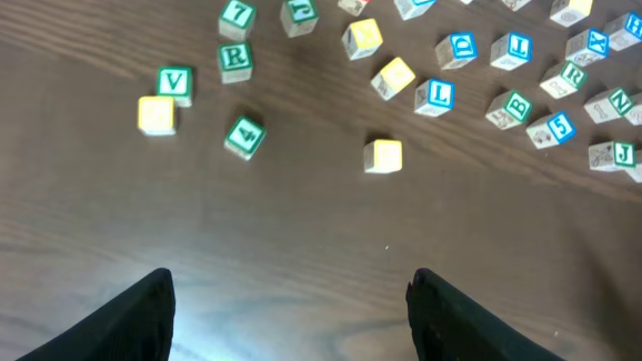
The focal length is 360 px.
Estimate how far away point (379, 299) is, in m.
0.375
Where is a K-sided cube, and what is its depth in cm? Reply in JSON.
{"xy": [512, 46], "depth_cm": 41.6}
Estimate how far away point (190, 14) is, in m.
0.389
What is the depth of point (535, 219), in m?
0.421
